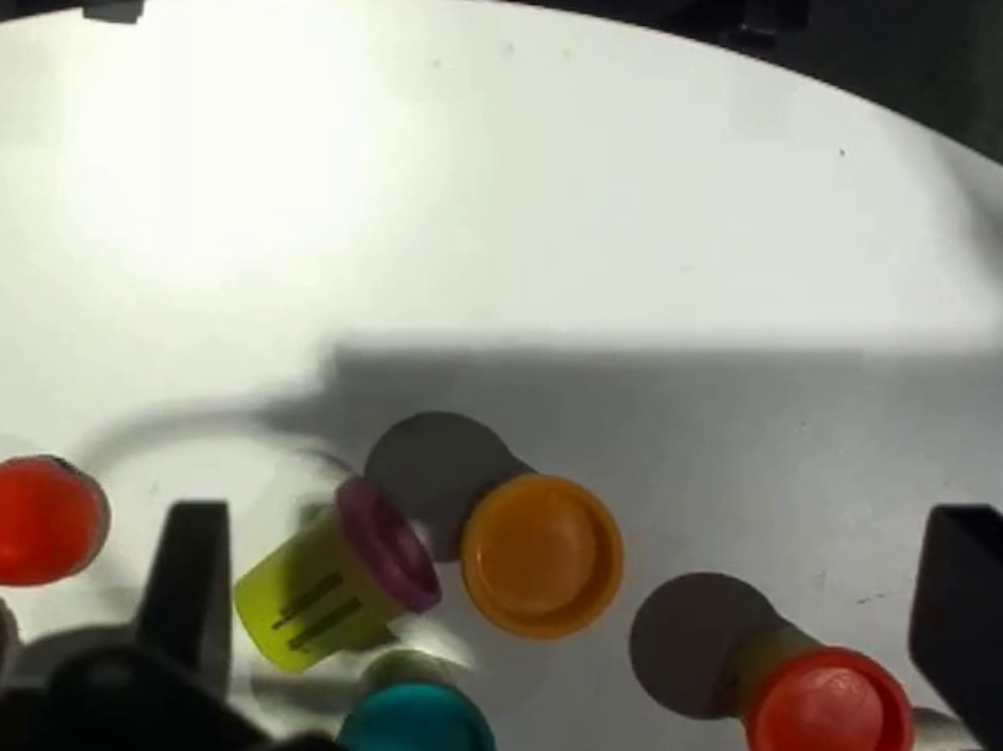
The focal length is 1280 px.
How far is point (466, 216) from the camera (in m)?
0.44
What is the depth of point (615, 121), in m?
0.44
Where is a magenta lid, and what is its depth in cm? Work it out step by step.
Position in the image: (373, 527)
Edge pixels: (341, 484), (433, 606)
Apparent size = √((433 - 341)² + (606 - 484)²) = 153 px
Physical size ≈ 4.9 cm
Depth = focal length × physical size / apparent size = 1280 × 4.9 / 153 = 41.0 cm
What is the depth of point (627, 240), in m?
0.44
